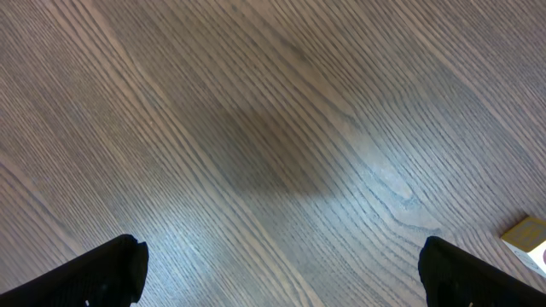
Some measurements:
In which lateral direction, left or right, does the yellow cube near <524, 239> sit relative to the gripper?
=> right
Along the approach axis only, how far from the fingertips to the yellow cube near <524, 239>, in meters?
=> 0.090
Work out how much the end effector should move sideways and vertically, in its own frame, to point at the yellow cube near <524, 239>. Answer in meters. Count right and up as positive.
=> 0.193, -0.079
